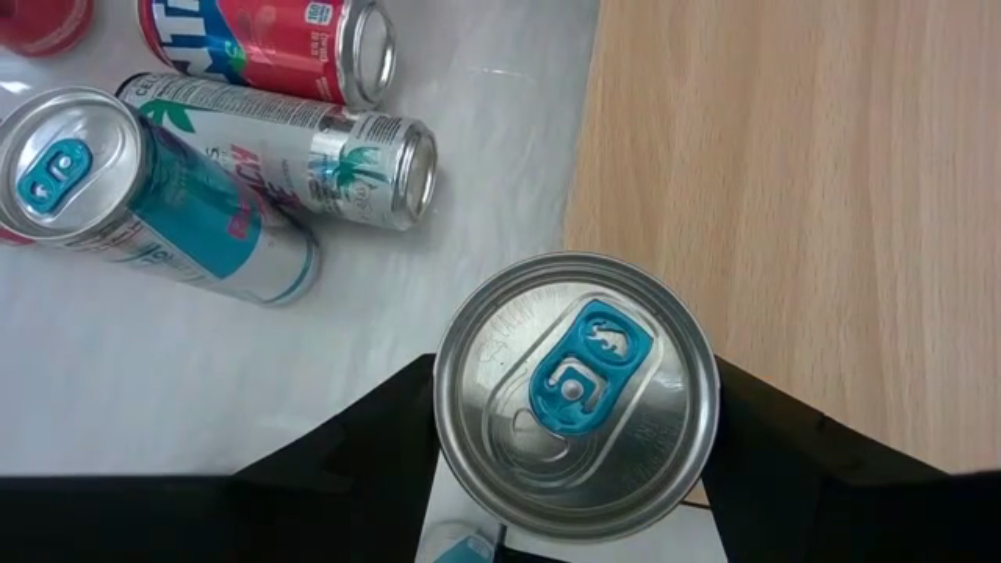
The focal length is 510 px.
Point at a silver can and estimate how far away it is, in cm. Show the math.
Pixel: (579, 377)
Edges: (435, 397), (718, 397)
Span in the image = 718 - 435 = 283 px
Real span ≈ 4.9 cm
Depth = focal length * real span / span in the image = 510 * 4.9 / 283 = 8.8 cm
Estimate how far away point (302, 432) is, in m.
0.27
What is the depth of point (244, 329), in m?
0.28
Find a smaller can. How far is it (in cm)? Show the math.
Pixel: (301, 47)
Edges: (155, 53), (394, 53)
Span in the image = 394 - 155 = 239 px
Real span ≈ 12.4 cm
Depth = focal length * real span / span in the image = 510 * 12.4 / 239 = 26.5 cm
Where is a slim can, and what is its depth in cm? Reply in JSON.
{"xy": [113, 194], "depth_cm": 15.9}
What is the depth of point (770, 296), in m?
0.23
